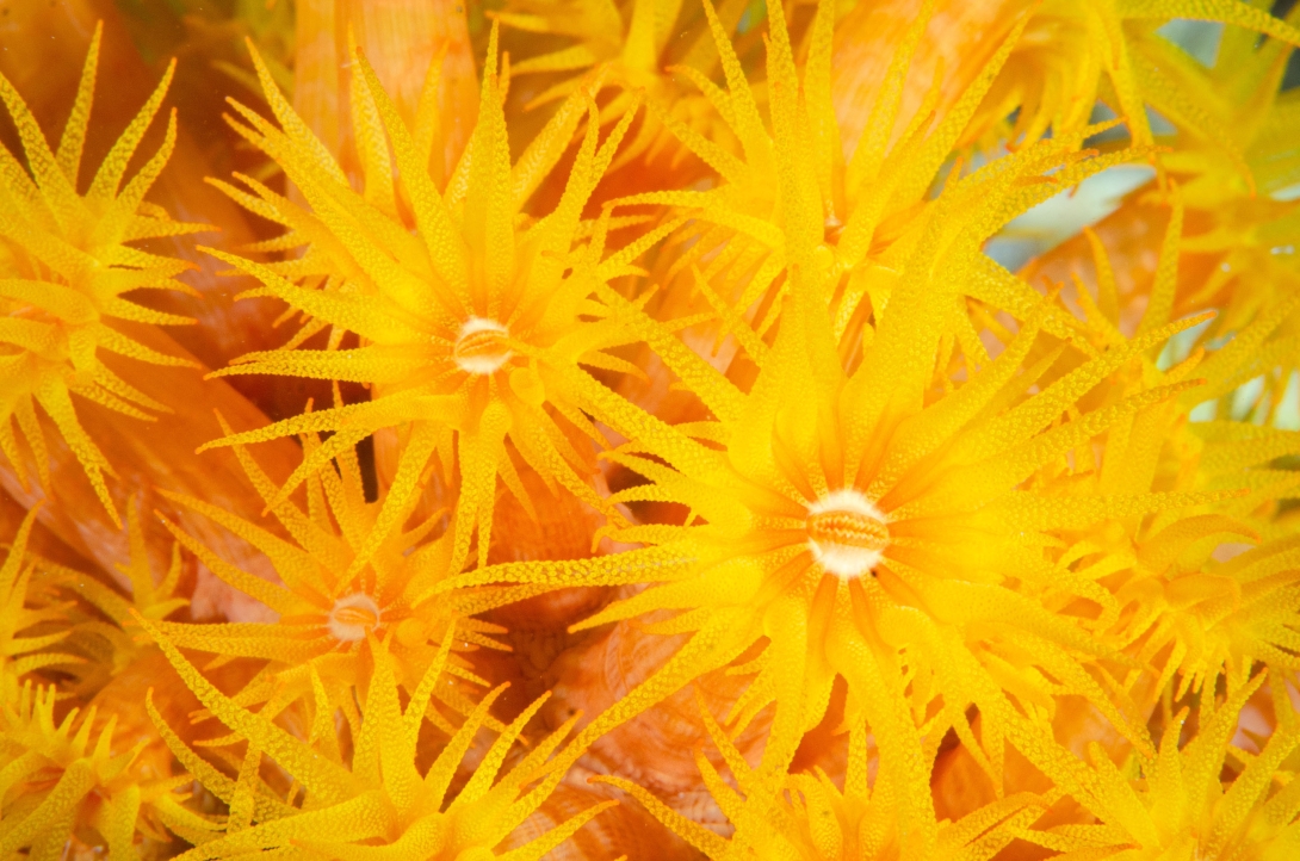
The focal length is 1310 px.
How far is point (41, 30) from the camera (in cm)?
10.3
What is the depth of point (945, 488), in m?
0.076
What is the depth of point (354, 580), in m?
0.091
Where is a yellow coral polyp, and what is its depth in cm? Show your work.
Position in the image: (444, 298)
Edges: (358, 56), (530, 505)
Size in the image = √((530 − 358)² + (505 − 56)²) = 481 px
True size ≈ 3.0 cm
Distance from the camera = focal length × true size / size in the image = 1310 × 3.0 / 481 = 8.2 cm
